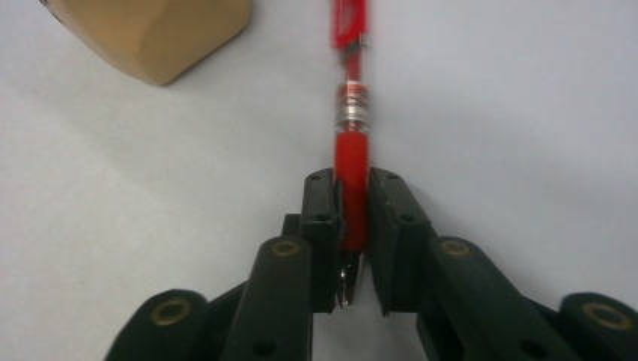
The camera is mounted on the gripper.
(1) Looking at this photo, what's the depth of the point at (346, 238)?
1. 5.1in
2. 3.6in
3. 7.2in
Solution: 2. 3.6in
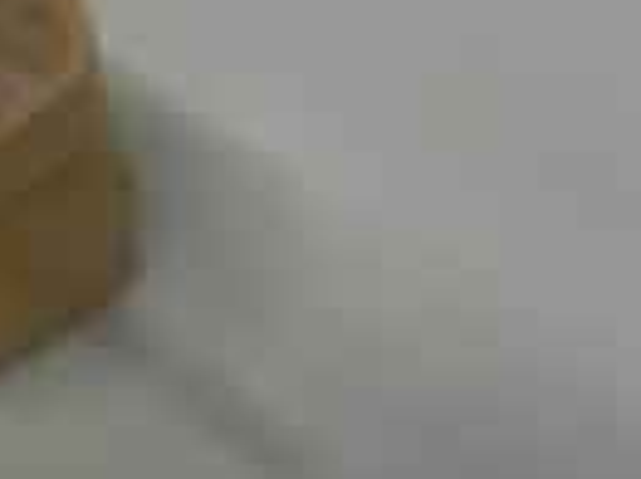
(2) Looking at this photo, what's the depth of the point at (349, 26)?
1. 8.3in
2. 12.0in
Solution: 2. 12.0in
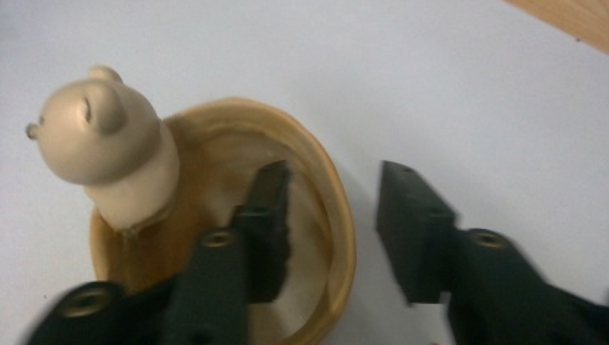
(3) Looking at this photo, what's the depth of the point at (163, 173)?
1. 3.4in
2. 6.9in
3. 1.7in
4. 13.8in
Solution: 1. 3.4in
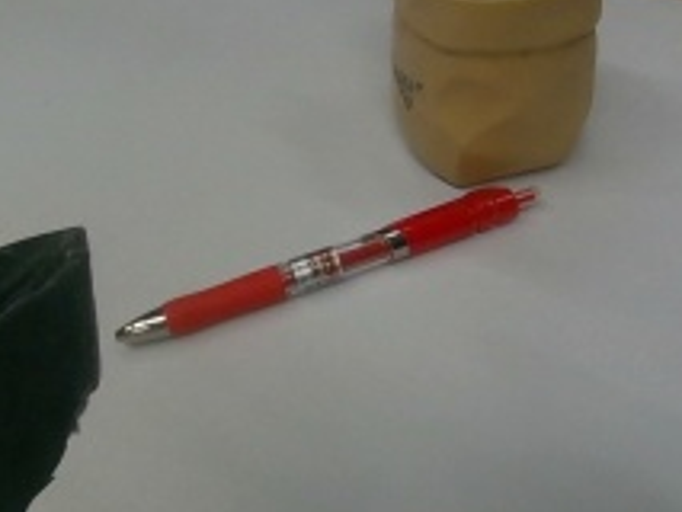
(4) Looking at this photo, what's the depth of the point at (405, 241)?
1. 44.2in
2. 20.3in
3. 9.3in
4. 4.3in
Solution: 3. 9.3in
